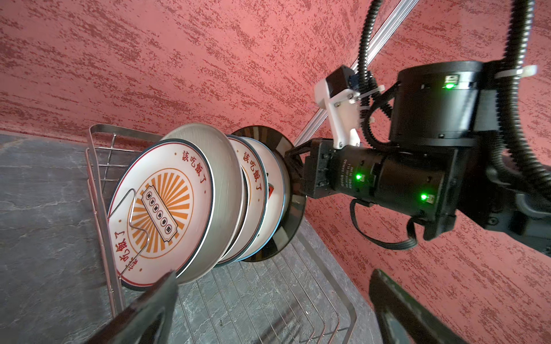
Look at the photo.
depth from camera for the spot at pixel 121,241
Report lengths in centimeters.
Answer: Roughly 26.2 centimeters
From the camera, how far is the spot at pixel 66,302? Report lengths in centimeters.
Answer: Roughly 21.4 centimeters
The spot at pixel 370,235 nearer to the lens than the spot at pixel 92,226?
Answer: No
Of the spot at pixel 251,207 and the spot at pixel 253,301, which one is farther from the camera?
Answer: The spot at pixel 253,301
Along the viewing direction, how far away is the spot at pixel 295,325? Report lengths in centimeters.
Answer: Roughly 37.3 centimeters
